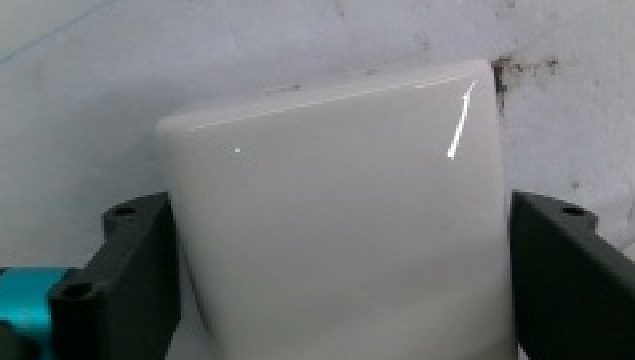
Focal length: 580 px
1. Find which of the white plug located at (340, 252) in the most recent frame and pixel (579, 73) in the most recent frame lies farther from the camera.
Pixel (579, 73) in the most recent frame
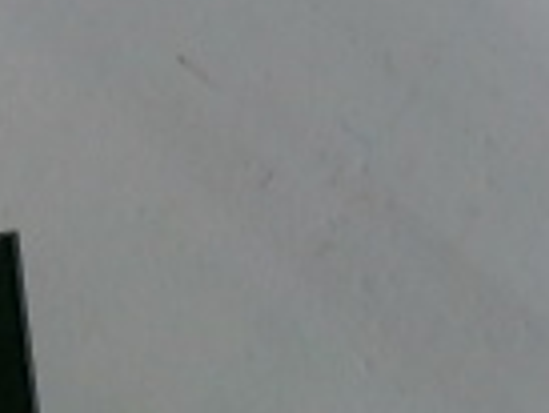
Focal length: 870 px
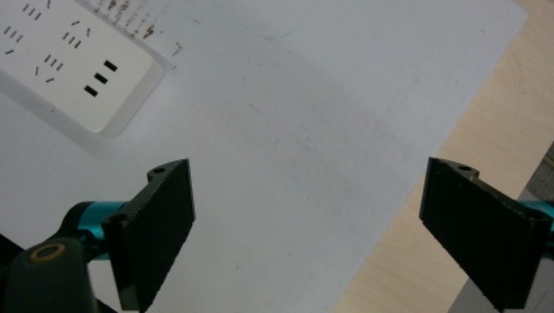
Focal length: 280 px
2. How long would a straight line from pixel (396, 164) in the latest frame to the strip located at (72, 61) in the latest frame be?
12.3 inches
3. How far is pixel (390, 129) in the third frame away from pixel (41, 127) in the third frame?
13.3 inches
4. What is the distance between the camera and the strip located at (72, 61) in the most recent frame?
9.7 inches
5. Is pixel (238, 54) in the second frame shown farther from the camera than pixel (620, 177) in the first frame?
Yes
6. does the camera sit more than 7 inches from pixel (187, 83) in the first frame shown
No
